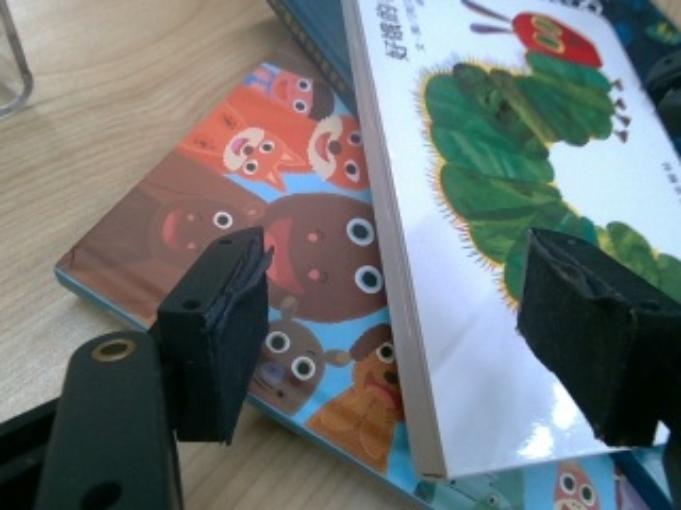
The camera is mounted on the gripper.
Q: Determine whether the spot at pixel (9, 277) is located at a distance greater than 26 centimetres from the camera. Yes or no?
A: No.
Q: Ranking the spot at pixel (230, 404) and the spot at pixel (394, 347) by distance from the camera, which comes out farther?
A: spot at pixel (394, 347)
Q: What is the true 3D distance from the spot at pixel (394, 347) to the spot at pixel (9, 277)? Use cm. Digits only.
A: 10.9
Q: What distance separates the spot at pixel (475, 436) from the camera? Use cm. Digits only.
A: 10.8
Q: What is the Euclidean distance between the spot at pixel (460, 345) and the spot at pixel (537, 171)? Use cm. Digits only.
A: 6.9
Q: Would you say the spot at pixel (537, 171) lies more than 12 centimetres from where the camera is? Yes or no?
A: Yes.
